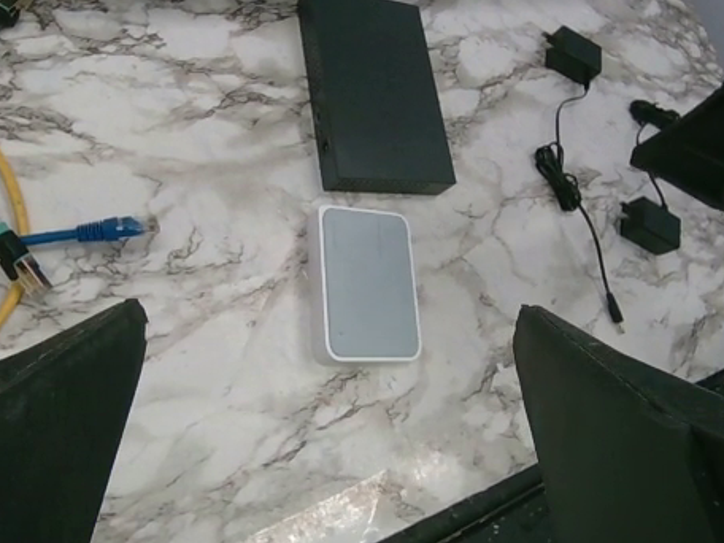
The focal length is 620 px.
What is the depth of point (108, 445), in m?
0.128
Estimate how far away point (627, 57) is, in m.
0.668
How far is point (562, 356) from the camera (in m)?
0.118
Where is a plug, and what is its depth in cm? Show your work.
Location: (570, 56)
Opposite edges: (548, 42), (600, 70)
Apparent span = √((600 − 548)² + (70 − 42)²) = 59 px
Real span ≈ 5.8 cm
Distance = focal length × real span / apparent span = 620 × 5.8 / 59 = 60.9 cm
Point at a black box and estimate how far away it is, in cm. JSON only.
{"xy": [380, 132], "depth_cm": 44.9}
